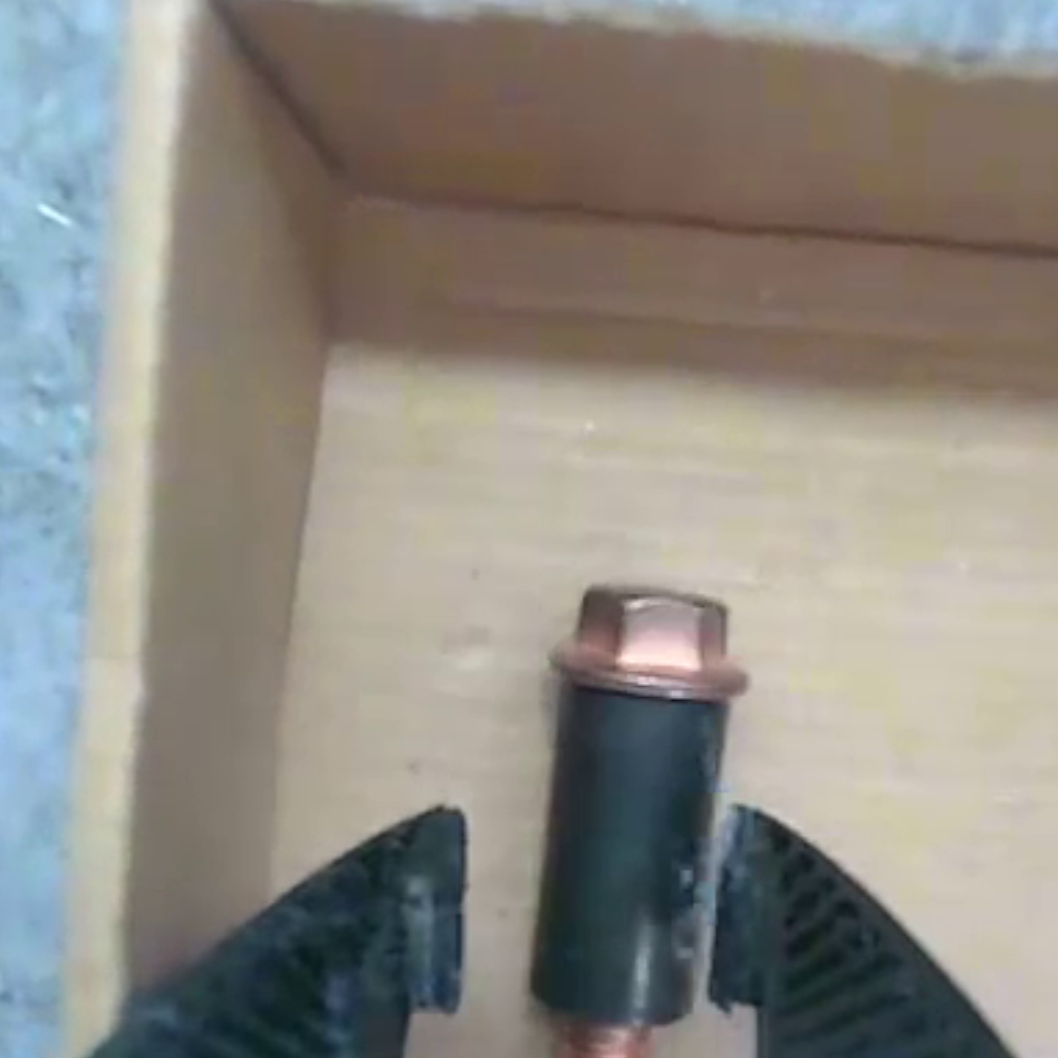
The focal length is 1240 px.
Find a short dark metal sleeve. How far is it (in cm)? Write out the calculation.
Pixel: (633, 774)
Opposite edges: (604, 1022), (644, 696)
Size in pixels = √((644 - 604)² + (1022 - 696)²) = 328 px
Physical size ≈ 3.4 cm
Distance = focal length · physical size / size in pixels = 1240 · 3.4 / 328 = 12.9 cm
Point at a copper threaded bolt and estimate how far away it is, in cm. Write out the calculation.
Pixel: (653, 678)
Opposite edges: (539, 928), (693, 938)
Size in pixels = √((693 - 539)² + (938 - 928)²) = 154 px
Physical size ≈ 1.6 cm
Distance = focal length · physical size / size in pixels = 1240 · 1.6 / 154 = 12.9 cm
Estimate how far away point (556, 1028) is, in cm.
14.4
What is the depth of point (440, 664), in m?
0.141
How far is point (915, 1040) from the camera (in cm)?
9.4
